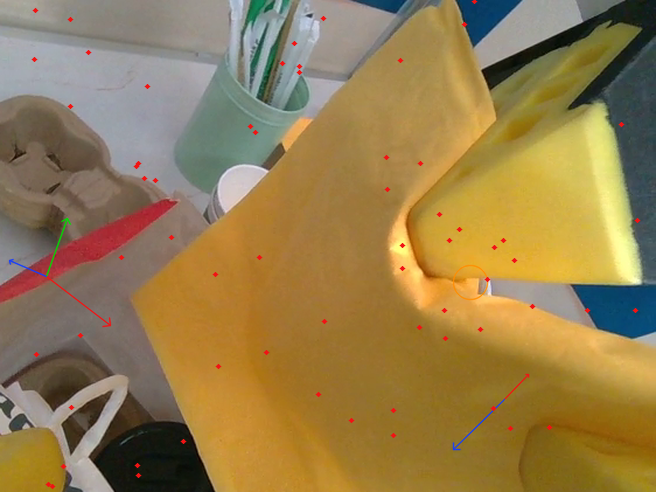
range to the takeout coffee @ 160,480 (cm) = 27.9
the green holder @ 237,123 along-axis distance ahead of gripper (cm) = 44.3
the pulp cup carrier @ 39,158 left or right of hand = left
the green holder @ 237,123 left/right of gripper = left
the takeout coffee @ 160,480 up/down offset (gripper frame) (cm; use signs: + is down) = 15.9
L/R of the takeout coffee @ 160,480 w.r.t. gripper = left
